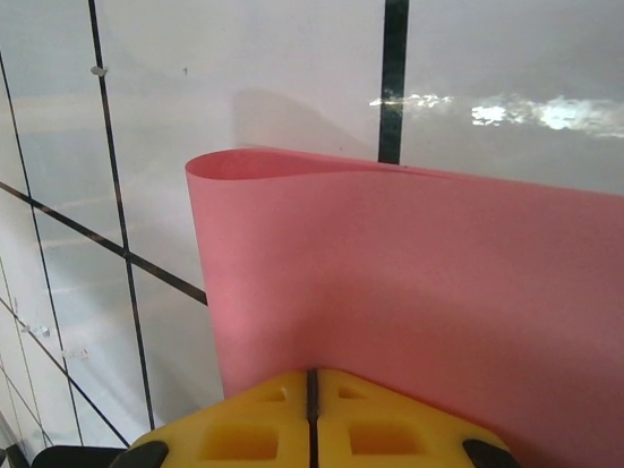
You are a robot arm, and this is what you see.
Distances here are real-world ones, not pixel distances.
straight-line distance the spot at <265, 83> to the spot at <14, 295>: 29.2 centimetres
the spot at <418, 183> depth estimate: 6.6 centimetres
camera range to the spot at <378, 202>: 7.3 centimetres
depth to the spot at <14, 295>: 29.3 centimetres
the spot at <351, 411> depth: 7.1 centimetres
depth at the spot at <265, 83>: 8.4 centimetres
line length the spot at <351, 411> to the spot at <418, 183>: 3.7 centimetres
Distance (the spot at <600, 430>, the spot at <378, 202>): 4.5 centimetres
